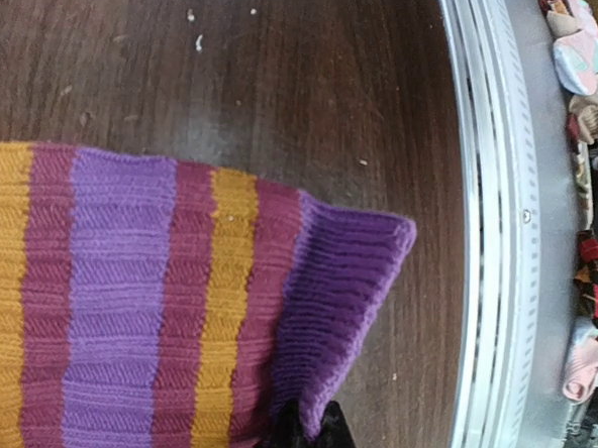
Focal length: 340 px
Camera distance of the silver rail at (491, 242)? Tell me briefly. It's roughly 17.7 centimeters from the lens.
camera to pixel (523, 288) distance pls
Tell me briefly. Depth: 20.4 centimeters.
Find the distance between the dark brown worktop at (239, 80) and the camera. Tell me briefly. 9.0 centimeters or so.
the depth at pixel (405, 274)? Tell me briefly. Roughly 12.8 centimeters.
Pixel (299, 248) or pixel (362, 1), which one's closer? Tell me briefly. The closer one is pixel (299, 248).
